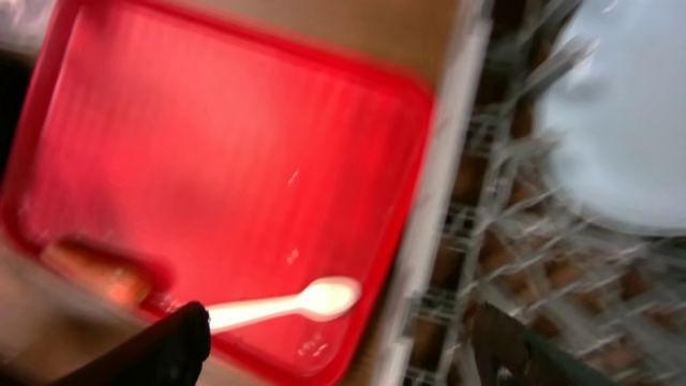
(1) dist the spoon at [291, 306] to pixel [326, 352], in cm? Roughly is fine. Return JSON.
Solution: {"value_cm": 5}
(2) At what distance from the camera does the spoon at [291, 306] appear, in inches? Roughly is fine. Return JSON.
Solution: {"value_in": 13}
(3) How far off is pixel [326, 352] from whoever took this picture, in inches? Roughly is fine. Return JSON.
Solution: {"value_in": 13}
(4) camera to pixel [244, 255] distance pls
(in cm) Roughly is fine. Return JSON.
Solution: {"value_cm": 33}
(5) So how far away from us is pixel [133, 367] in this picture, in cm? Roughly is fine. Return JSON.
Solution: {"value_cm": 6}
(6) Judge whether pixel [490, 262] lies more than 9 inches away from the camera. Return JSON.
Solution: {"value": true}
